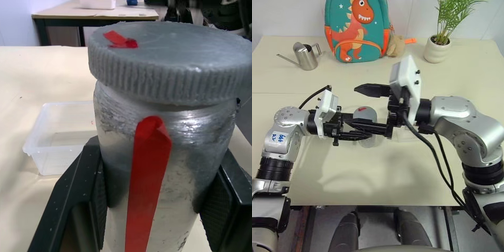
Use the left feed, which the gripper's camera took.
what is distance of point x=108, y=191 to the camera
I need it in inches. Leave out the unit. 3.0
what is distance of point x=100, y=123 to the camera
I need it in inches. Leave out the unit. 2.5
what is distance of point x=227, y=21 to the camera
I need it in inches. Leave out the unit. 9.9
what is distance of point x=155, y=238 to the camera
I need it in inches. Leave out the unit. 3.0
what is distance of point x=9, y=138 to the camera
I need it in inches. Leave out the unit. 11.9
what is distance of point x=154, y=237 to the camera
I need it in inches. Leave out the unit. 3.0
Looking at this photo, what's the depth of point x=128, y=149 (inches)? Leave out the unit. 2.3
